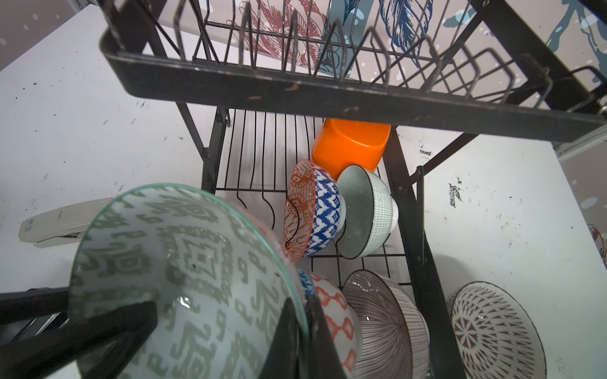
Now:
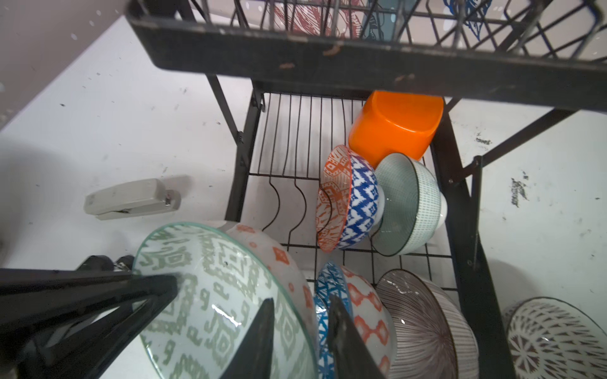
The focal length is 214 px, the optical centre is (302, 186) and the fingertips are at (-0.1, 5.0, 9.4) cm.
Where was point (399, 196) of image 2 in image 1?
[358, 203]
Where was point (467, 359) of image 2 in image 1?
[419, 341]
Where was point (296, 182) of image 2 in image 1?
[263, 195]
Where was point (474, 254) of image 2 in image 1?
[422, 250]
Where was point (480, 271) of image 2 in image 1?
[427, 265]
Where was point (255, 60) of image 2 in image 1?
[226, 92]
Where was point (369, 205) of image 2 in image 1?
[332, 213]
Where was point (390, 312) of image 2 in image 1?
[356, 311]
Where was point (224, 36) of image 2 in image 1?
[198, 72]
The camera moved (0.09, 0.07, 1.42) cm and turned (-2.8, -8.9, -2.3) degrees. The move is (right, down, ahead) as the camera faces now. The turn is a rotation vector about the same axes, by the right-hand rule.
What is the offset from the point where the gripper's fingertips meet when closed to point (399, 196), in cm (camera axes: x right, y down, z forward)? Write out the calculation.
Same point in image 1: (358, 203)
Lens distortion: small
Corrected for the turn = (358, 203) rotated by (2.8, 8.9, 2.3) degrees = (395, 196)
Disparity in x = 395 - 399 = -4 px, too small to triangulate
Estimated depth ~ 23.8 cm
Right of the camera = (x - centre x) * depth / focal length = (399 - 302) * 23.8 / 214 = 10.8 cm
Down from the camera = (y - centre y) * depth / focal length = (196 - 186) * 23.8 / 214 = 1.1 cm
From the fingertips = (right, down, depth) - fingertips = (10.8, 1.1, 23.8) - (-0.1, 5.0, 9.4) = (10.9, -3.9, 14.4) cm
Would the fingertips close on that exact spot? no
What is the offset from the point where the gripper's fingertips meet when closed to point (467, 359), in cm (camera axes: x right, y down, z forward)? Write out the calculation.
Same point in image 1: (419, 341)
Lens distortion: small
Corrected for the turn = (419, 341) rotated by (2.8, 8.9, 2.3) degrees = (454, 346)
Disparity in x = 454 - 467 = -13 px
Pixels from centre = 454 - 302 = 152 px
Depth = (focal length * move right - pixels from centre * move ahead) / disparity = (214 * 0.09 - 152 * 1.42) / (-13) = (19.26 - 215.84) / (-13) = -196.58 / (-13) = 15.1 cm
Right of the camera ~ 11.7 cm
Down from the camera ~ 11.5 cm
From the fingertips = (right, down, depth) - fingertips = (11.7, 11.5, 15.1) - (-0.1, 5.0, 9.4) = (11.8, 6.5, 5.7) cm
Would the fingertips close on that exact spot? no
